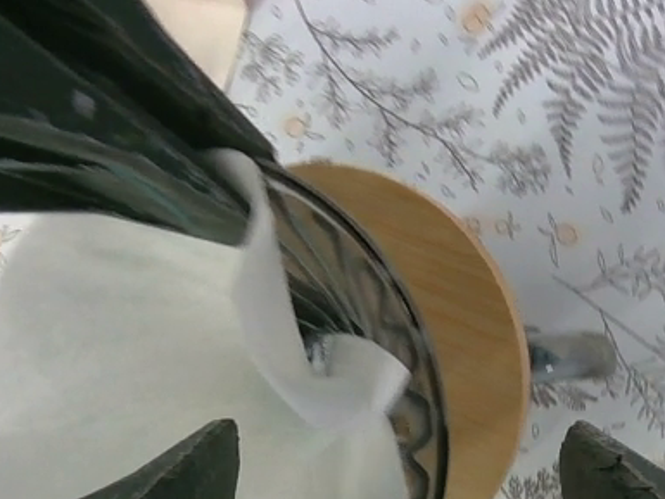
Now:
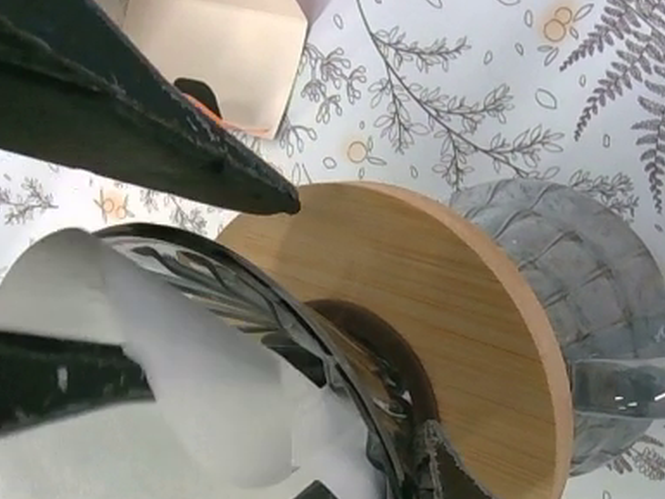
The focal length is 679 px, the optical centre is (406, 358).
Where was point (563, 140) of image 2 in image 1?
[484, 117]
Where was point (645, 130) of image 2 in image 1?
[553, 108]
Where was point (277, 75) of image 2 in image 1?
[217, 58]
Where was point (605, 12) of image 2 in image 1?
[515, 10]
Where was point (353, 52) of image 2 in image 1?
[290, 39]
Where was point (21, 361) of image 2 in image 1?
moved
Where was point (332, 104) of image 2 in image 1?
[271, 85]
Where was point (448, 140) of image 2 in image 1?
[381, 117]
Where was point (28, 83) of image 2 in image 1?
moved
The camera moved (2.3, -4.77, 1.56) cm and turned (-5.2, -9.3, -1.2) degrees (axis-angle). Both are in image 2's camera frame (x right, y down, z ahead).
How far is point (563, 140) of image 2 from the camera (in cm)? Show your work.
In image 1: (484, 117)
Lens distortion: small
Corrected for the turn = (484, 117) rotated by (5.2, 9.3, 1.2) degrees = (610, 38)
Shift in y = 38 - 140 = -102 px
Pixels from centre = 38 - 358 = -320 px
Depth = (focal length * move down - pixels from centre * move ahead) / shift = (679 * (-4.77) - (-320) * 1.56) / (-102) = (-3238.83 - (-499.2)) / (-102) = -2739.63 / (-102) = 26.9 cm
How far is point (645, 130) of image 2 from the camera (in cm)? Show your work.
In image 1: (553, 108)
Lens distortion: small
Corrected for the turn = (553, 108) rotated by (5.2, 9.3, 1.2) degrees = (689, 24)
Shift in y = 24 - 130 = -106 px
Pixels from centre = 24 - 358 = -334 px
Depth = (focal length * move down - pixels from centre * move ahead) / shift = (679 * (-4.77) - (-334) * 1.56) / (-106) = (-3238.83 - (-521.04)) / (-106) = -2717.79 / (-106) = 25.6 cm
